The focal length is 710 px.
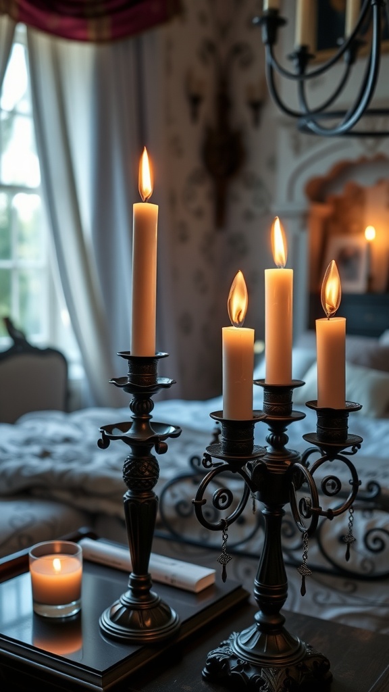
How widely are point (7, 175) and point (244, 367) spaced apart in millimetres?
2937

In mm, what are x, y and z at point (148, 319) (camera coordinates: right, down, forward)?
(-65, -37, 1005)

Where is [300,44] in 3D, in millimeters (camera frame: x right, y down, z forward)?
(267, -757, 1789)

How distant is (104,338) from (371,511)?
2.14 metres

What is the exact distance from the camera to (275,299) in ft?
2.93

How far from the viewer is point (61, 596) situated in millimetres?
1152

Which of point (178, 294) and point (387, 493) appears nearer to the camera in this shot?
point (387, 493)

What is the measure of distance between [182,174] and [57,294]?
3.72 ft

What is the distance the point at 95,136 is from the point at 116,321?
938mm

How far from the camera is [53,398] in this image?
345 cm

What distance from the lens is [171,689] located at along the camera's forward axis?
3.16ft

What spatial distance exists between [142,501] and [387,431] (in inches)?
71.4

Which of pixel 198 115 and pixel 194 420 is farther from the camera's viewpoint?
pixel 198 115

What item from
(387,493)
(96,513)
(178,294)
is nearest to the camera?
(387,493)

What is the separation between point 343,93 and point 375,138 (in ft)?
0.94

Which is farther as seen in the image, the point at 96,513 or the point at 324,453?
the point at 96,513

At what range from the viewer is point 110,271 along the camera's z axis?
3.68 metres

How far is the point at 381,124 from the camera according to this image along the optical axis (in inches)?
143

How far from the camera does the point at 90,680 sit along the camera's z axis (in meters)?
0.96

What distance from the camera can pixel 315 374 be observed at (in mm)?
3010

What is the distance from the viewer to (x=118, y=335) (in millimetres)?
3750

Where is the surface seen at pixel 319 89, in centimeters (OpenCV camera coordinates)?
(67, -136, 380)

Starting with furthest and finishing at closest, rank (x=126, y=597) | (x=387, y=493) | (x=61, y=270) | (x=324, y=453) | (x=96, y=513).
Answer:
(x=61, y=270)
(x=96, y=513)
(x=387, y=493)
(x=126, y=597)
(x=324, y=453)
